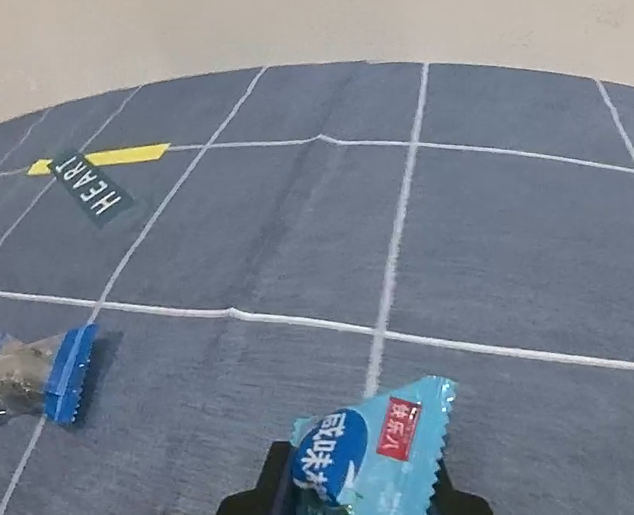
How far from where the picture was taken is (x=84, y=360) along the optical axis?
15.8 cm

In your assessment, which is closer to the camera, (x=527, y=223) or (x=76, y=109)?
(x=527, y=223)

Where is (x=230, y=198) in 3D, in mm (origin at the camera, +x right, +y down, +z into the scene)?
(-43, -30, 230)

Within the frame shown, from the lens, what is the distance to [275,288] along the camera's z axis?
17.9cm

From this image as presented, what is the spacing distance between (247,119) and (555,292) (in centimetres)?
21.7

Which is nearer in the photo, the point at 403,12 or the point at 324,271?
the point at 324,271

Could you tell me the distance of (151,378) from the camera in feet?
0.52

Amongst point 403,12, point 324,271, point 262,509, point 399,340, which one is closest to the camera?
point 262,509

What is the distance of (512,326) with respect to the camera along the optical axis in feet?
0.49

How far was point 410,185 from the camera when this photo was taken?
21.4cm

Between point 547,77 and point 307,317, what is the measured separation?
257 millimetres

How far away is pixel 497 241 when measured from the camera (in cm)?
17.9

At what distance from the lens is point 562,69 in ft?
0.95

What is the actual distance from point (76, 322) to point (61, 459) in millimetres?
66

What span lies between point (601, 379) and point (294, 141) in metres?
0.20

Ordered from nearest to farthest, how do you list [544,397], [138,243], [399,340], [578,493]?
[578,493] → [544,397] → [399,340] → [138,243]

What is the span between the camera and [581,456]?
0.11 meters

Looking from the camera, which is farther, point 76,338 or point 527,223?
point 527,223

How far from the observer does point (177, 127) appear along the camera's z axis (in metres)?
0.31

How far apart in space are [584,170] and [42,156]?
388 mm

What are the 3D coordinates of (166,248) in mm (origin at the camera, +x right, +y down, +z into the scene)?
(-70, -6, 210)

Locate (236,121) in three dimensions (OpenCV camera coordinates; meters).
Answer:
(-0.053, -0.090, 0.295)

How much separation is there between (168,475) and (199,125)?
9.23 inches
